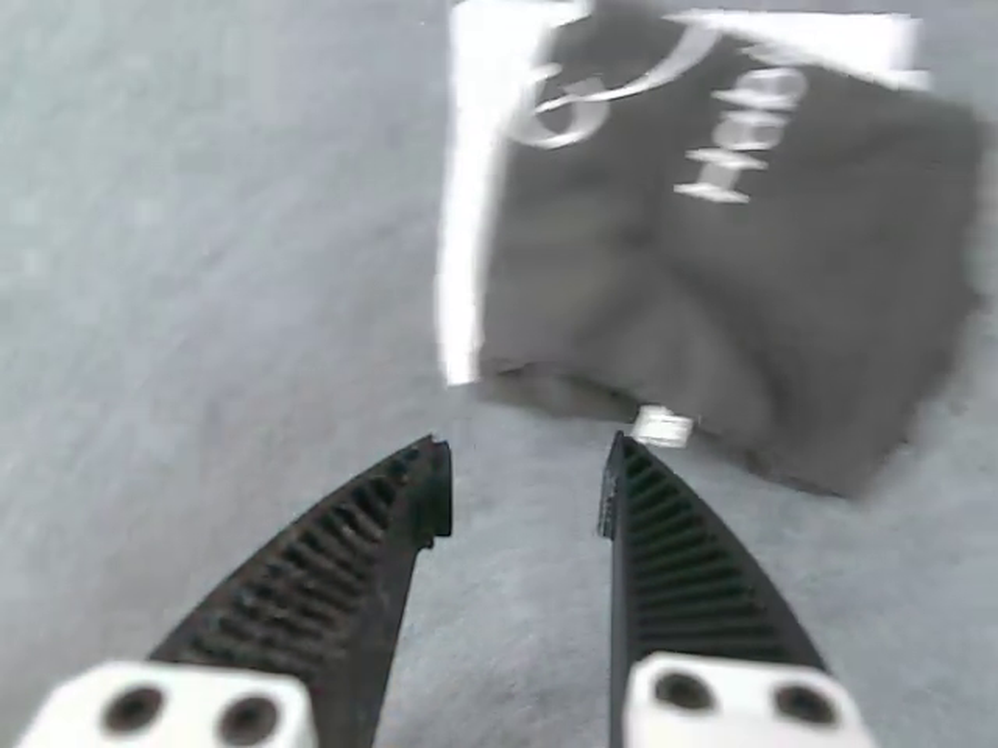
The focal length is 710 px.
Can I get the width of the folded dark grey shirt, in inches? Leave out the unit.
6.9

